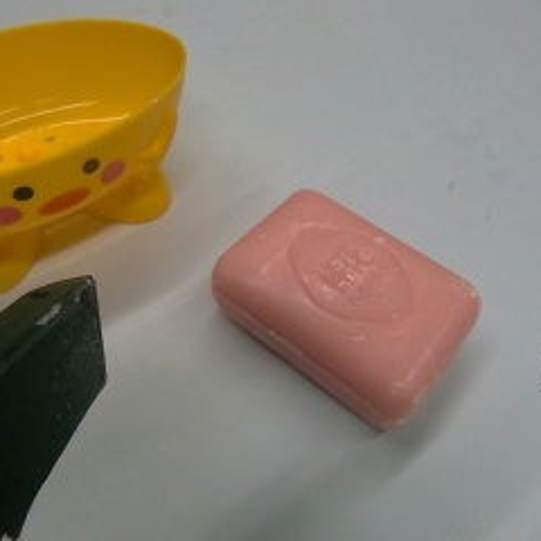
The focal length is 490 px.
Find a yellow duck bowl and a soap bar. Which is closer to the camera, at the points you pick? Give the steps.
Yellow duck bowl: at (5, 131), depth: about 18.6 cm
Soap bar: at (336, 294), depth: about 15.0 cm
Comparison: 15.0 < 18.6
Answer: soap bar
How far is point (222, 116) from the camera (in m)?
0.24
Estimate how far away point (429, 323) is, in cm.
14.6
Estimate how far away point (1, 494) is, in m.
0.06
